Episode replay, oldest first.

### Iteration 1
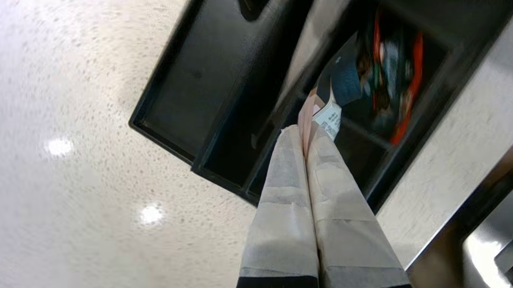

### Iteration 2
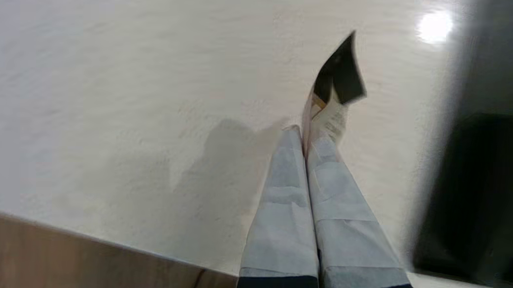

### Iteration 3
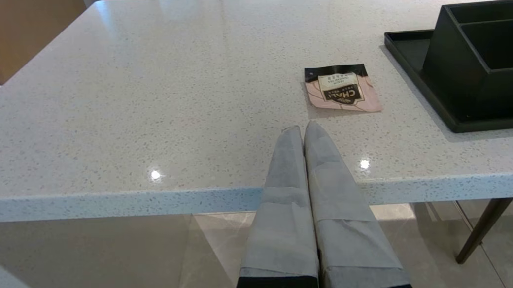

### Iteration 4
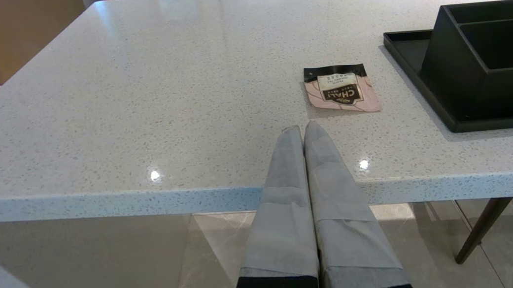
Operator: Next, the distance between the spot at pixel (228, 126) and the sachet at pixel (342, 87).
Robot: ~0.161 metres.
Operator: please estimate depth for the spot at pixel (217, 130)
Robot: ~0.390 metres.
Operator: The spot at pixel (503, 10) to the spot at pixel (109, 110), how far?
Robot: ~0.526 metres.
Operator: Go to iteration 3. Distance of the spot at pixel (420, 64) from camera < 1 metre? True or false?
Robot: True.
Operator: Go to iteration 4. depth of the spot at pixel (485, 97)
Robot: ~0.336 metres.
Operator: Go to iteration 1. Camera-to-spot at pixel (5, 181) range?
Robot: ~0.372 metres.
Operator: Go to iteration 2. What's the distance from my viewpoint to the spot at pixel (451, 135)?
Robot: ~0.265 metres.
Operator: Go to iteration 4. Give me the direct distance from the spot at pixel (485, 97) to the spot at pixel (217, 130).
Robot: ~0.302 metres.
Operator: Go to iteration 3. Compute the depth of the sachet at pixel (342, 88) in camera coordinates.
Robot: ~0.422 metres.
